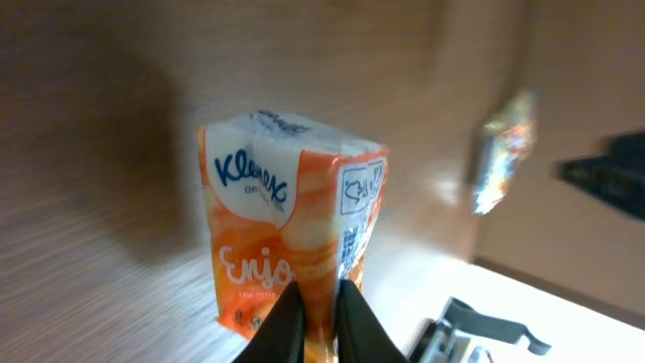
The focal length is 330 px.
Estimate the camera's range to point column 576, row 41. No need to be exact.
approx. 572 mm
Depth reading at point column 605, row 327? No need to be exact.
approx. 704 mm
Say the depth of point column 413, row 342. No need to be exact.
approx. 506 mm
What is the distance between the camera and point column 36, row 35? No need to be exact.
approx. 78 mm
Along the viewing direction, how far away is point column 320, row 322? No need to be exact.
approx. 81 mm
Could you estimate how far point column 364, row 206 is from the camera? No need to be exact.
approx. 88 mm
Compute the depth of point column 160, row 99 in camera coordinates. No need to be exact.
approx. 105 mm
